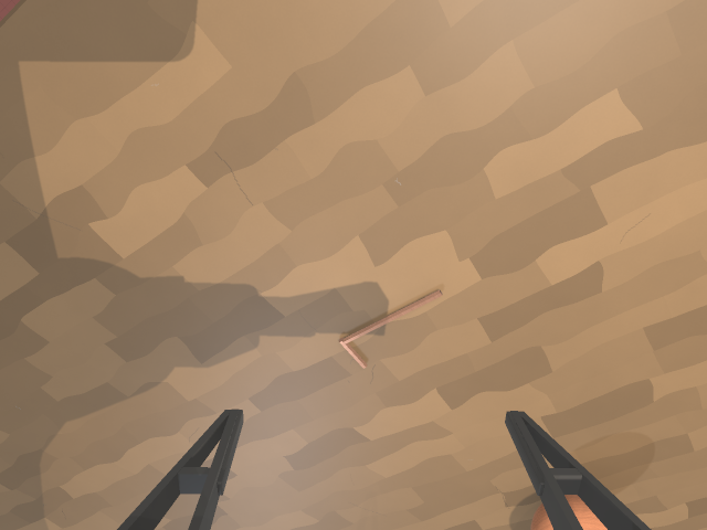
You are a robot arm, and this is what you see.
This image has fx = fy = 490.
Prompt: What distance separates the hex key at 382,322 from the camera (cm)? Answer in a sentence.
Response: The range from the camera to the hex key at 382,322 is 26.7 centimeters.

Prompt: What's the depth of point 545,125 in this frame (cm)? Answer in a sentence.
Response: In camera coordinates, point 545,125 has a depth of 20.9 centimeters.

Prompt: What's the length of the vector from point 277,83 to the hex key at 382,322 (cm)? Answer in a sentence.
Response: The real-world distance between point 277,83 and the hex key at 382,322 is approximately 13.4 centimeters.

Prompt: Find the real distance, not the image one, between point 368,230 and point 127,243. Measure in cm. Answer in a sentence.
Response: As the crow flies, point 368,230 to point 127,243 is 12.4 centimeters.

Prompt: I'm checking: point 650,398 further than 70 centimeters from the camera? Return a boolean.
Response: False

